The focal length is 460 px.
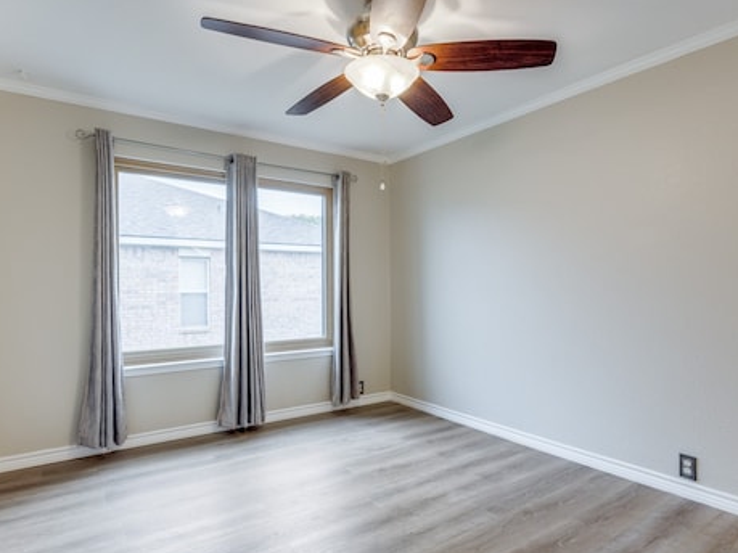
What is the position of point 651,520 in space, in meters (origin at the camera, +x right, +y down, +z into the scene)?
(1.51, 1.30, 2.34)

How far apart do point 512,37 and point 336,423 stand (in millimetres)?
3309

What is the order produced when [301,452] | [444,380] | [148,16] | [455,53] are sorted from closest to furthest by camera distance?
[455,53] < [148,16] < [301,452] < [444,380]

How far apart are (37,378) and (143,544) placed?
1.69 m

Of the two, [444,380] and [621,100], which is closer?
[621,100]

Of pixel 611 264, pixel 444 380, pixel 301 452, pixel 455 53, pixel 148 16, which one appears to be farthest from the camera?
pixel 444 380

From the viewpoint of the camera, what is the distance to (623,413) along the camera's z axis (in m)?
2.86

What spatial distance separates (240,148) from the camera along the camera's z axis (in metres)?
4.17

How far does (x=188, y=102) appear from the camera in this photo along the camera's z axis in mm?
3556

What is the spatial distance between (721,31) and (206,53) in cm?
289

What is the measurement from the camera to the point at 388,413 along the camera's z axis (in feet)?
14.6

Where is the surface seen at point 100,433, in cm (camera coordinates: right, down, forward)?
(-192, 113, 342)

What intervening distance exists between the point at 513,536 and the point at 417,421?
6.35 feet

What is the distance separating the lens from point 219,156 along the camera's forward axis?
4.06m

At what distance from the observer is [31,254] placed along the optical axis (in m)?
3.34

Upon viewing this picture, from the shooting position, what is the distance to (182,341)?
3914 millimetres

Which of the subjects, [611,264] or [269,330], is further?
[269,330]

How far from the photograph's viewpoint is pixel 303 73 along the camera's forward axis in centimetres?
304

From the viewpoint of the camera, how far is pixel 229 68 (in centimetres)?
301

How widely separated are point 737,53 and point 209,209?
12.4ft

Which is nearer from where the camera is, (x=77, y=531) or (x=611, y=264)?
(x=77, y=531)

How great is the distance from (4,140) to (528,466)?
4.18 metres

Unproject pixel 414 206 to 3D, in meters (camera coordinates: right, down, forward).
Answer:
(0.47, -0.70, 4.67)
